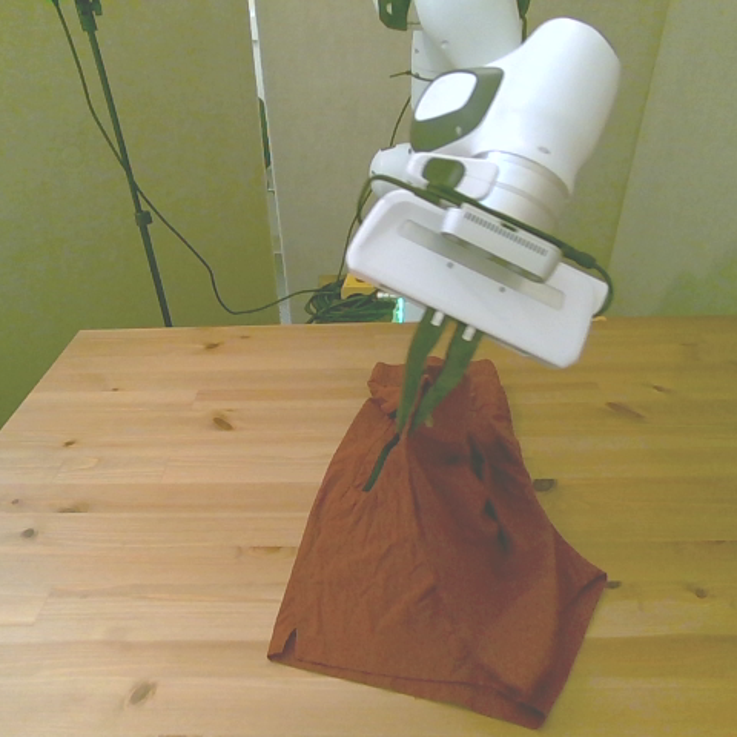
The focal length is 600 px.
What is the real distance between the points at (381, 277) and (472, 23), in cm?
35.3
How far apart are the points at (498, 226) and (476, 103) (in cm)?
11.0
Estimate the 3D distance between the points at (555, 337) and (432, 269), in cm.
11.1
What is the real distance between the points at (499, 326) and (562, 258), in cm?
8.1
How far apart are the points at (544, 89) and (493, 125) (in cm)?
4.4
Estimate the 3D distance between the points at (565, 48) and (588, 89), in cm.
3.7
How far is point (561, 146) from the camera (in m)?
0.46
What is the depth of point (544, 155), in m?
0.45
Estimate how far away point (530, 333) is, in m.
0.47
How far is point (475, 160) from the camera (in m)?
0.48
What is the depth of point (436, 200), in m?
0.47
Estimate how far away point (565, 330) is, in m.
0.47
